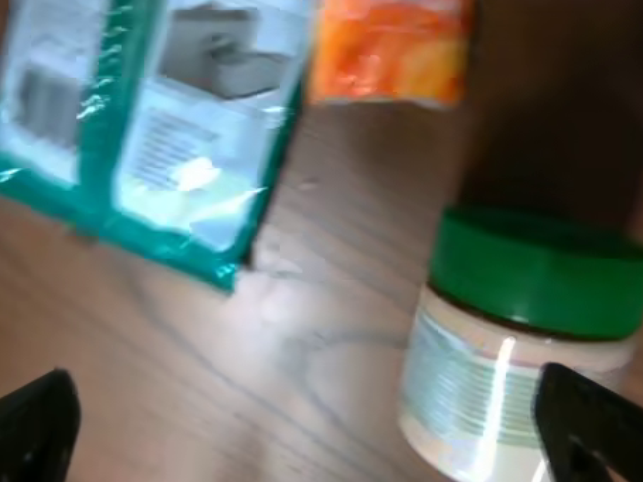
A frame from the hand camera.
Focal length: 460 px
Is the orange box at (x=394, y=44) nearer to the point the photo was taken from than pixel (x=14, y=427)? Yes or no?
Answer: No.
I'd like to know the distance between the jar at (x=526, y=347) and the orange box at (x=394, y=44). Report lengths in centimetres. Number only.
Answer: 10.0
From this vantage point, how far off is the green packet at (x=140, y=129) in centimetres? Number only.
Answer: 18.8
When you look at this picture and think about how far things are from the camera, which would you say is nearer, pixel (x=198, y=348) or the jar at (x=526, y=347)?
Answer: jar at (x=526, y=347)
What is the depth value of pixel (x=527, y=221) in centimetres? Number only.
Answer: 16.9
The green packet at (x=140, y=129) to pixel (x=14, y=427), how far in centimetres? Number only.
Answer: 14.0
